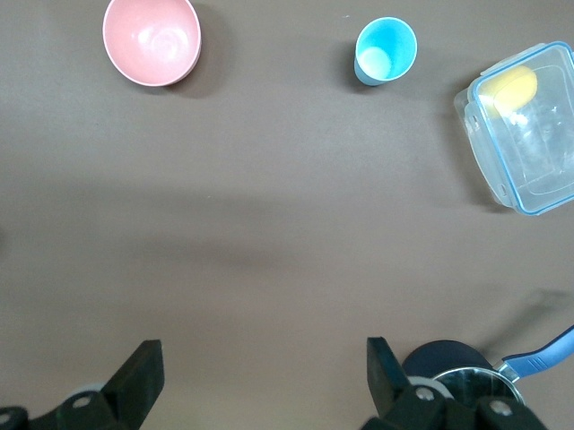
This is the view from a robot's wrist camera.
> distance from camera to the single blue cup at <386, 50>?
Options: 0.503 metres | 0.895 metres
0.503 metres
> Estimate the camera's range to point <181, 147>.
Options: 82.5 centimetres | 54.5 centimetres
54.5 centimetres
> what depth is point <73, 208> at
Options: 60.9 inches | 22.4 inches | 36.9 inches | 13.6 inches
22.4 inches
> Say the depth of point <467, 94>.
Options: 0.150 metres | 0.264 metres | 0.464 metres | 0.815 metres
0.464 metres
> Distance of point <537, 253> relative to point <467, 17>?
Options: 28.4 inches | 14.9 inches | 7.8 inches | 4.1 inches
14.9 inches
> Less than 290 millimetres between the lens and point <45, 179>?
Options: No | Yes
No
